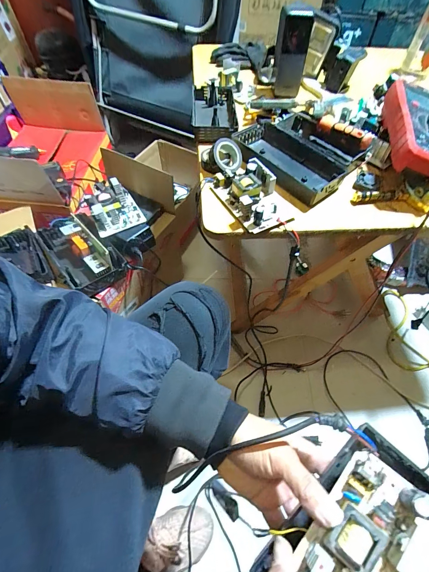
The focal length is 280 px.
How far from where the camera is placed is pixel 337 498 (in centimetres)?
22.9

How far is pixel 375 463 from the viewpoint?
23.6 cm

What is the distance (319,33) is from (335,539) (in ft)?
2.610

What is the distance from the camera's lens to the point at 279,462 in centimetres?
24.0

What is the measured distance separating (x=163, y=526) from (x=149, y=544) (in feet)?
0.173

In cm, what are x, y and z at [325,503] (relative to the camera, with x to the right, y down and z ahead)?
(9.4, 18.4, 21.9)

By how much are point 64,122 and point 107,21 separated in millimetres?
357

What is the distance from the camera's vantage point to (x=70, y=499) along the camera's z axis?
0.291 meters

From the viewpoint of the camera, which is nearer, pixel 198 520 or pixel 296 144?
pixel 296 144

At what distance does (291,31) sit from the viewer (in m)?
0.529

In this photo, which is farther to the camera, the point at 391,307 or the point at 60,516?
the point at 391,307

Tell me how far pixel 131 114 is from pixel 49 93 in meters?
0.284

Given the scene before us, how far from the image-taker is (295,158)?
1.567 ft

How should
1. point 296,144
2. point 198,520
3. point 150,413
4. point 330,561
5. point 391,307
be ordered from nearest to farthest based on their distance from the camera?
1. point 330,561
2. point 150,413
3. point 296,144
4. point 198,520
5. point 391,307

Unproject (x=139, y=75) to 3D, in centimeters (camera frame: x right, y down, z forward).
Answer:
(-25.3, -72.4, 103.4)

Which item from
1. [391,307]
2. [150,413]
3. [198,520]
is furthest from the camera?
[391,307]

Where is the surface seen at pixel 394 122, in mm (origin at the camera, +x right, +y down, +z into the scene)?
(275, -244, 417)

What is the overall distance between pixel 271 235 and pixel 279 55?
0.425 metres

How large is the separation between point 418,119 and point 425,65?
1.274 feet

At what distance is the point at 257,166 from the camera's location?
0.429 meters

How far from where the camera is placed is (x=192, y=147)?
1081 mm

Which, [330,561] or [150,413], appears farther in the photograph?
[150,413]

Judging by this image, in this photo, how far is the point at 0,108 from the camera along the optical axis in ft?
3.061
